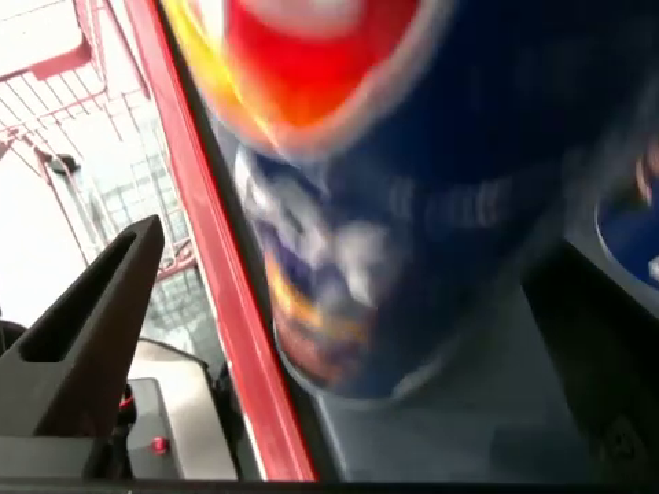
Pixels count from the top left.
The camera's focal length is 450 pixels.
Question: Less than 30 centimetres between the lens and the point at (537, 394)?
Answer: Yes

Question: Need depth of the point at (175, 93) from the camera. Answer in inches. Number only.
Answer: 9.8

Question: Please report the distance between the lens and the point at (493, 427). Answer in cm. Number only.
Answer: 17.1

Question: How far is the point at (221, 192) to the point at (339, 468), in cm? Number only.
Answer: 13.4

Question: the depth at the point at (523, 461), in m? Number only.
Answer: 0.166

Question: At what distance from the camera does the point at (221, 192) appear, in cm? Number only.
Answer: 22.0

